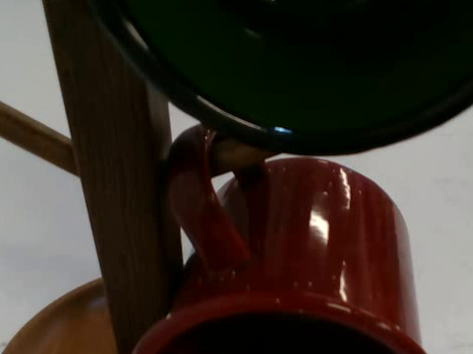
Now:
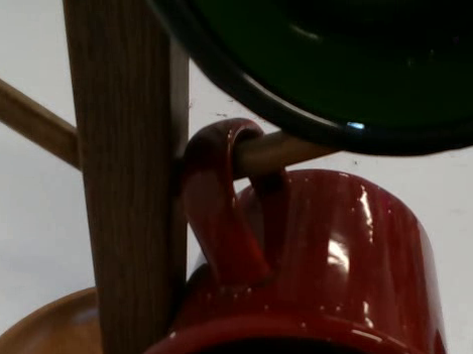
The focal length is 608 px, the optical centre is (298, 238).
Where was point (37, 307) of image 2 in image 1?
[54, 298]
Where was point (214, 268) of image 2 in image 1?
[202, 256]
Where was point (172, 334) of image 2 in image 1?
[168, 315]
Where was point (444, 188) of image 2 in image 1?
[432, 159]
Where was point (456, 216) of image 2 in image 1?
[444, 186]
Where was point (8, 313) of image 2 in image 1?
[28, 305]
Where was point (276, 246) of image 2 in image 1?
[257, 232]
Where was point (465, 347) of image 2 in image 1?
[453, 310]
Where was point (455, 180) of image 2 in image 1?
[443, 150]
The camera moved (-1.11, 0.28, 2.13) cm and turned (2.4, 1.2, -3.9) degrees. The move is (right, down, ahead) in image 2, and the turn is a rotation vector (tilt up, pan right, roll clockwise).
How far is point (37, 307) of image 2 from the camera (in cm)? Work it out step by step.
Match in image 1: (54, 298)
Lens distortion: small
Without the rotation = (54, 298) rotated by (-2.4, -1.2, 3.9) degrees = (34, 307)
Disparity in x = 34 - 37 = -3 px, too small to triangulate
Estimated depth: about 30.9 cm
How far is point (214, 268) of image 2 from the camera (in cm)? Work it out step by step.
Match in image 1: (202, 256)
Lens distortion: small
Without the rotation = (202, 256) rotated by (-2.4, -1.2, 3.9) degrees = (187, 275)
Disparity in x = 187 - 214 = -27 px
Pixels from centre = 187 - 298 = -111 px
Depth = (focal length * move right - pixels from centre * move ahead) / disparity = (608 * (-1.11) - (-111) * 2.13) / (-27) = (-674.88 - (-236.43)) / (-27) = -438.45 / (-27) = 16.2 cm
